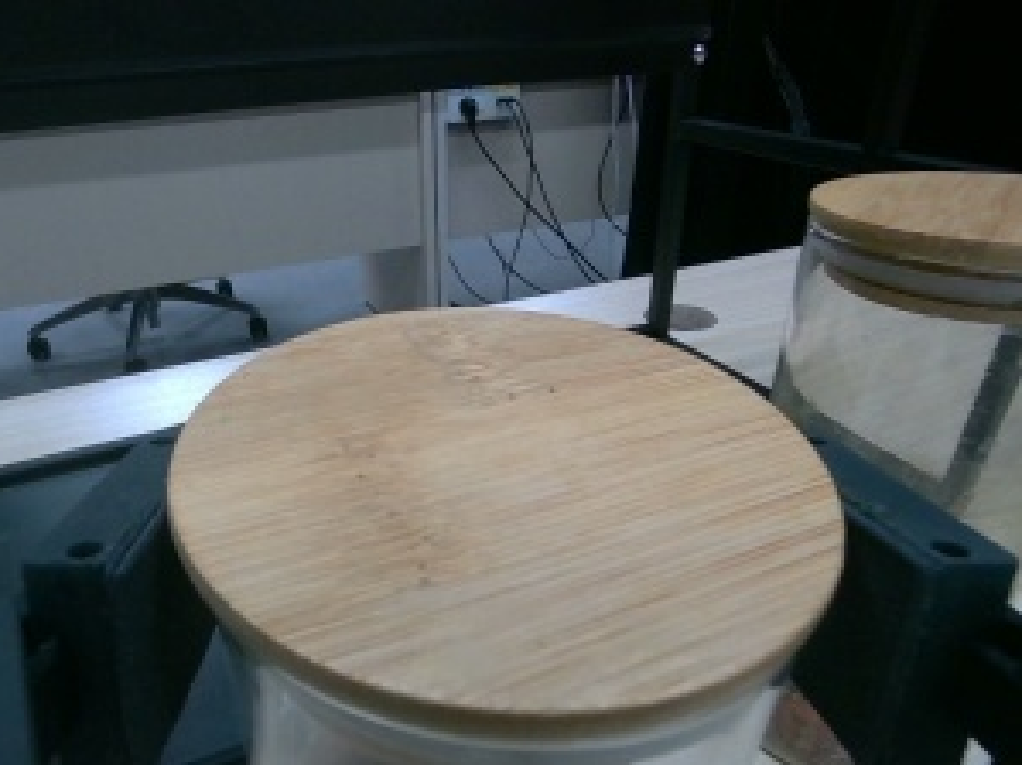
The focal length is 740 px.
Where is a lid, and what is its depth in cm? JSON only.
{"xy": [500, 513], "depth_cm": 6.0}
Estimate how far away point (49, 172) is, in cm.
143.7
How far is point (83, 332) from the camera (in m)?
2.26
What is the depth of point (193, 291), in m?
2.21
